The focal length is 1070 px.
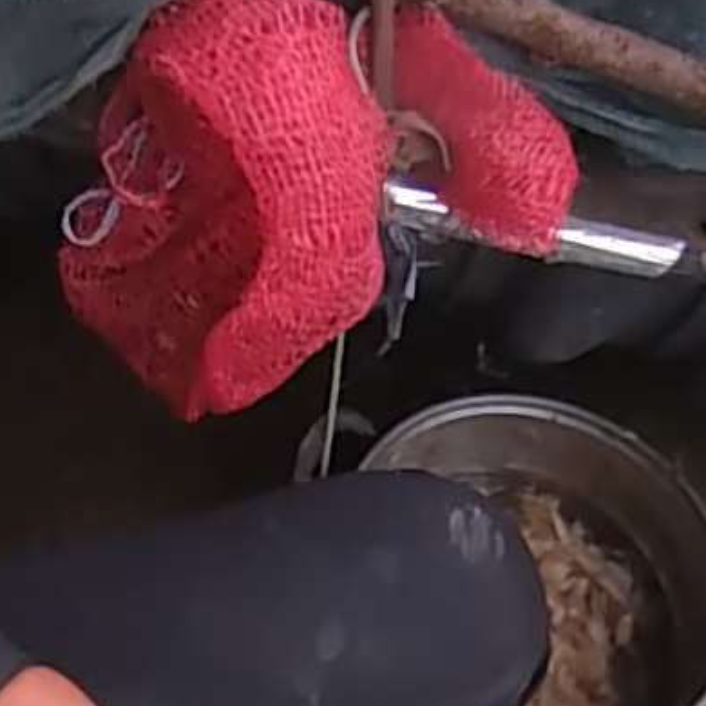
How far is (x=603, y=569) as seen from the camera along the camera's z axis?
2.921 feet

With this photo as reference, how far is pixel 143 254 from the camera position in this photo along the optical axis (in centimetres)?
51.9

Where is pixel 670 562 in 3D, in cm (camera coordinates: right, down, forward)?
(25.3, 16.6, 88.5)

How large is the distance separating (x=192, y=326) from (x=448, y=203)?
139mm

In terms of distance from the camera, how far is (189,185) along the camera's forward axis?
0.495 meters

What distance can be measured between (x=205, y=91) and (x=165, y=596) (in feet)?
0.654

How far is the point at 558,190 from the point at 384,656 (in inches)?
8.89

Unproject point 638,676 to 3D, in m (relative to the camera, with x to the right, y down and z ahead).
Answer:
(0.214, 0.242, 0.839)

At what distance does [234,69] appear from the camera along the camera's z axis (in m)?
0.434

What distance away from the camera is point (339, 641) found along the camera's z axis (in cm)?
40.4

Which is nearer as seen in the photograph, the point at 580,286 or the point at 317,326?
the point at 317,326

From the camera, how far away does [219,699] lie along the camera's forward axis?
0.398 meters

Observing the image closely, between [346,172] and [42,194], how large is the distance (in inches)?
13.83

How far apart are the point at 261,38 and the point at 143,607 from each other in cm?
22.9

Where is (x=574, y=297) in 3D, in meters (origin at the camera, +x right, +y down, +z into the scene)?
(0.134, -0.034, 0.660)

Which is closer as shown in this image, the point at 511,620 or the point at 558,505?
the point at 511,620

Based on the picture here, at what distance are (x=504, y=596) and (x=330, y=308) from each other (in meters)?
0.144

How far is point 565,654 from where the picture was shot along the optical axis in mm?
850

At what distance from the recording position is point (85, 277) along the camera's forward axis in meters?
0.534

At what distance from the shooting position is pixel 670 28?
19.38 inches

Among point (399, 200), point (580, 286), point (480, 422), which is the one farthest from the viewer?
point (480, 422)

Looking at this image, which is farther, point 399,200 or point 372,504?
point 399,200

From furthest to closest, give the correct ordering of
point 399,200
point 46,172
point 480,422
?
point 480,422
point 46,172
point 399,200
